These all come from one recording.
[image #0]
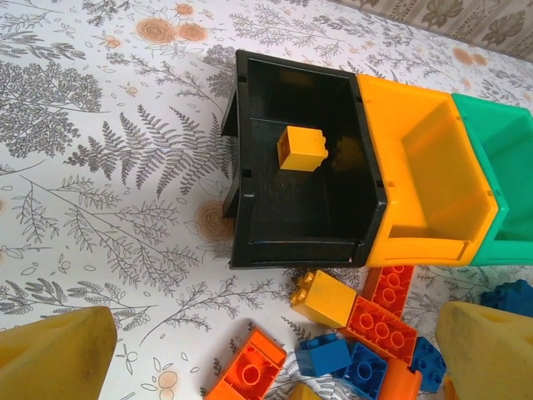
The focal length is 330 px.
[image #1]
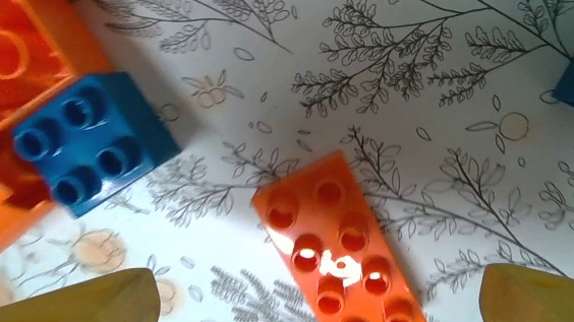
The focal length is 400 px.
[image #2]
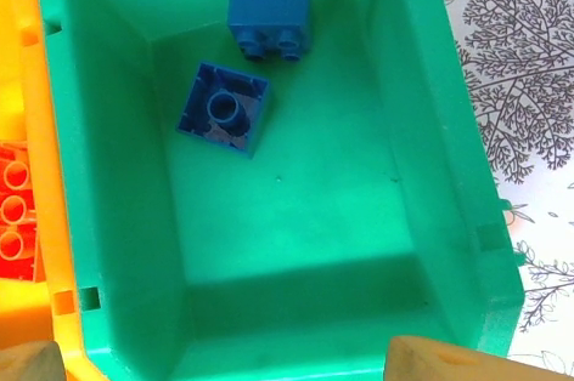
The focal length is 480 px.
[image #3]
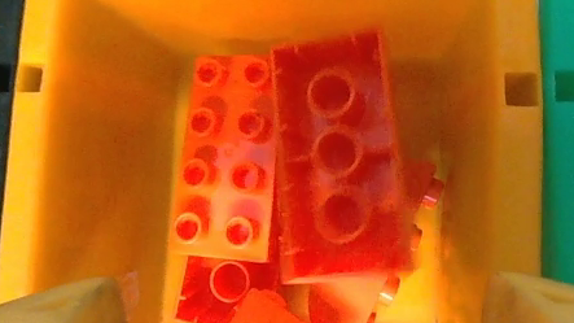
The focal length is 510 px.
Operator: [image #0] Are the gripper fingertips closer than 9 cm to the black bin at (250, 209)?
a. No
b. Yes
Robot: a
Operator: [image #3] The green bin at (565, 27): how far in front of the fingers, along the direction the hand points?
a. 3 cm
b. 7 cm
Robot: a
